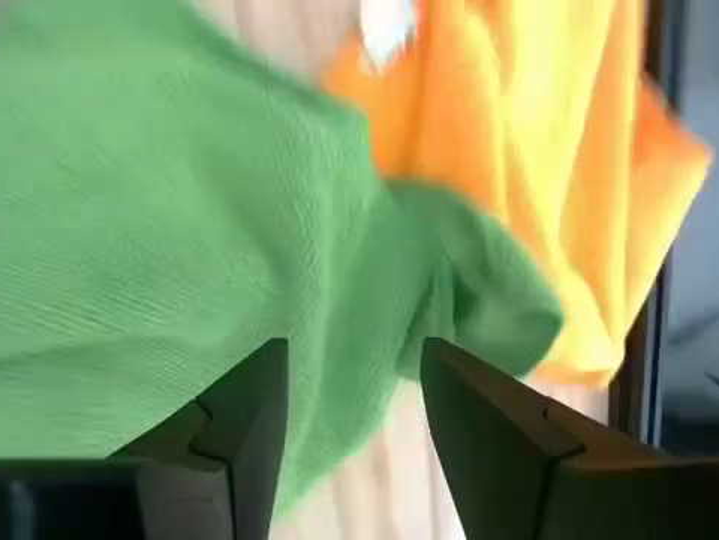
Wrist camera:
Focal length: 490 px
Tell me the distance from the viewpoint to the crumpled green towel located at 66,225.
Roughly 12.4 centimetres from the viewpoint.
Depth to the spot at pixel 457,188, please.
Looks like 18.1 centimetres.
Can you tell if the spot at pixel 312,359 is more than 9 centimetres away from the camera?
Yes
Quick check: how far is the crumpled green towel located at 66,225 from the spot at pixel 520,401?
Just about 11.7 centimetres.
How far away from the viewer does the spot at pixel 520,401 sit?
The camera is 7.7 centimetres from the spot at pixel 520,401.
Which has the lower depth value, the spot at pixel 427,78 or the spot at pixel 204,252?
The nearer one is the spot at pixel 204,252.
